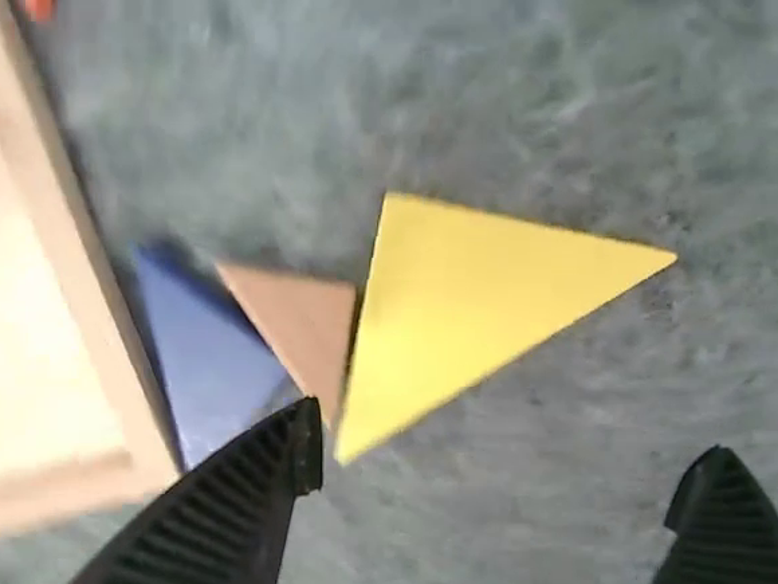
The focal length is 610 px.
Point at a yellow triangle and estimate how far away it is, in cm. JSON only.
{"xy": [466, 304], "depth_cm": 14.9}
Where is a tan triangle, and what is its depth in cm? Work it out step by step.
Pixel: (298, 324)
Edge pixels: (274, 350), (357, 291)
Span in pixels = √((357 - 274)² + (350 - 291)²) = 102 px
True span ≈ 2.6 cm
Distance from the camera = focal length · true span / span in pixels = 610 · 2.6 / 102 = 15.5 cm
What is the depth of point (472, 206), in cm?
14.7
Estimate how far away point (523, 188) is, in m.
0.145
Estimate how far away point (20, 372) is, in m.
0.167
